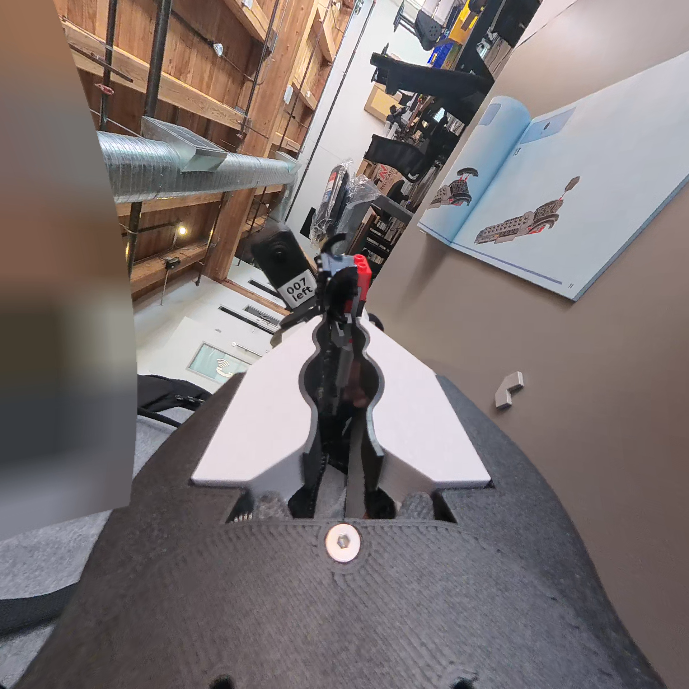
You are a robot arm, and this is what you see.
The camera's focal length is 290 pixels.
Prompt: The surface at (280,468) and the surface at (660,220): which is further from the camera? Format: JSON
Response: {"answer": "surface at (660,220)"}

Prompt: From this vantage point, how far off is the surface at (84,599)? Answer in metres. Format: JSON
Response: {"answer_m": 0.046}

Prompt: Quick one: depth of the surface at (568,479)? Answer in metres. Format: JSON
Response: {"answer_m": 0.111}

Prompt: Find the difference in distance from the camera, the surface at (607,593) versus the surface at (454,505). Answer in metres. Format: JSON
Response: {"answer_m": 0.027}

